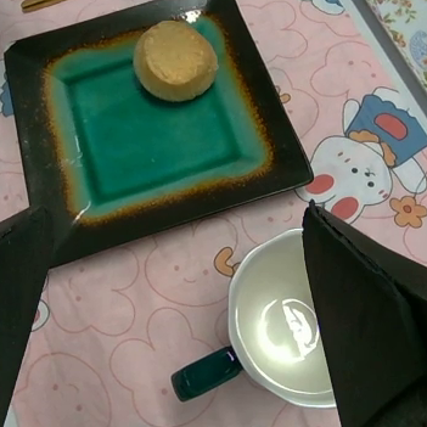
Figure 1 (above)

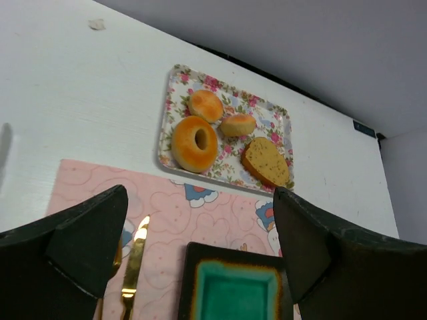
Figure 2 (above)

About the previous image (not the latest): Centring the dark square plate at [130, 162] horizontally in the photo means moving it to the right.
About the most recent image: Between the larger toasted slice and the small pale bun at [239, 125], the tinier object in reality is the small pale bun.
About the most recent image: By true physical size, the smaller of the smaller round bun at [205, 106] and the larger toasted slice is the smaller round bun.
